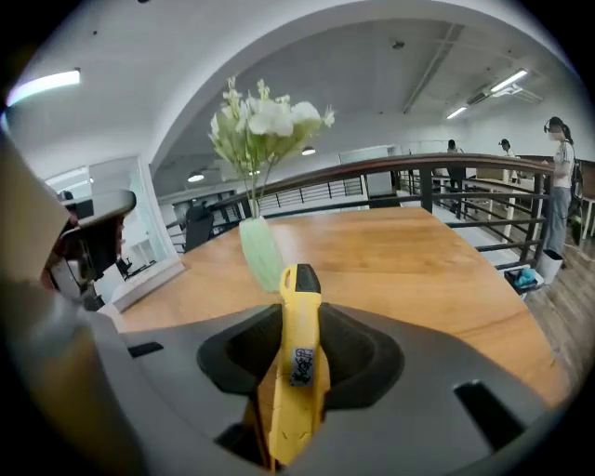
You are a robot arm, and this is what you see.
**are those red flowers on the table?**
no, the flowers are white

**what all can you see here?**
there's a wooden table, a vase of flowers, a yellow and black tool, a railing, some people and ceiling lights.

**What depth would a depth sensor at the camera report for the knife located at (298, 363)? Give it in mm. Roughly is fine.**
That's 80 millimetres.

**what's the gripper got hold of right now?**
a yellow tool with a black end

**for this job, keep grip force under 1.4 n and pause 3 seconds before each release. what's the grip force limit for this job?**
the grip force should stay under 1.4 n.

